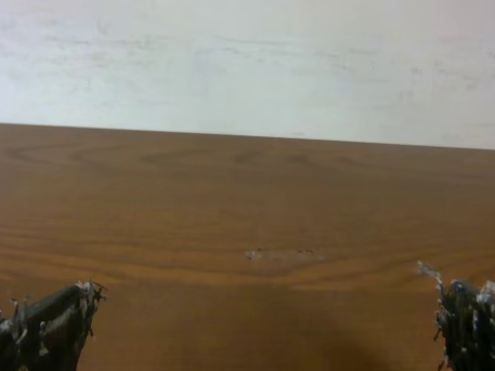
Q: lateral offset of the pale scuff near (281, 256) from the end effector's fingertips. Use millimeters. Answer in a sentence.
To line the gripper up with the pale scuff near (281, 256), it needs to move 22 millimeters to the right.

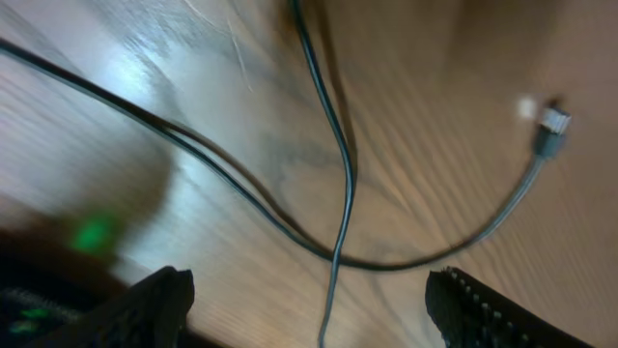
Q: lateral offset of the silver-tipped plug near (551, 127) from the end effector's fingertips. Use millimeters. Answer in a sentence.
To line the gripper up with the silver-tipped plug near (551, 127), it needs to move 151 millimeters to the right.

